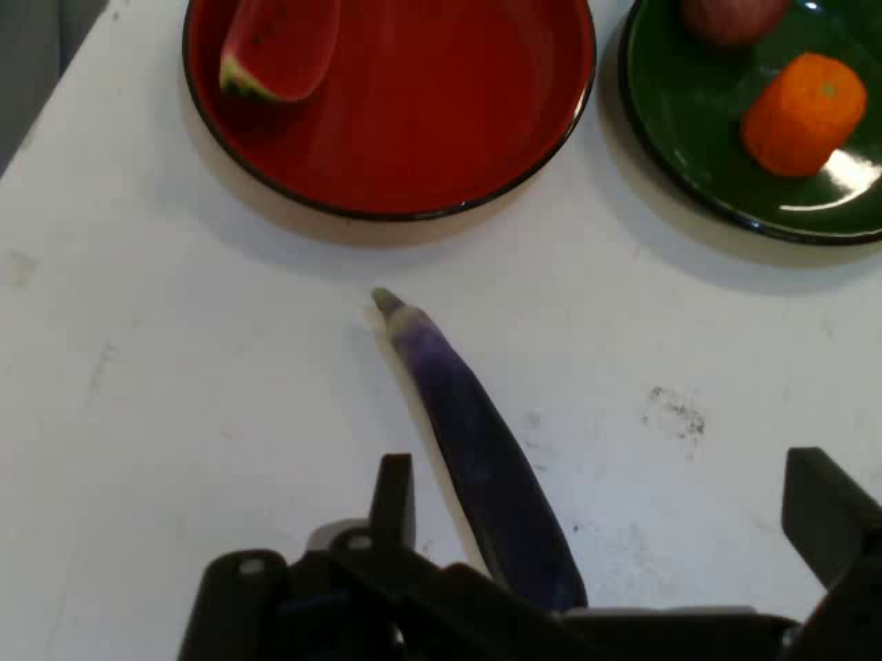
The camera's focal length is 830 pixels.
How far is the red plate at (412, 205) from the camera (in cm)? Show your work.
Actual span ≈ 21.9 cm
Opposite edges: (199, 110), (582, 110)
Span in pixels = 582 - 199 = 383 px
Depth = focal length * actual span / span in pixels = 830 * 21.9 / 383 = 47.5 cm
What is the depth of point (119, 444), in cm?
44.5
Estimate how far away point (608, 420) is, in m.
0.464
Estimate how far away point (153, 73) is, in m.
0.530
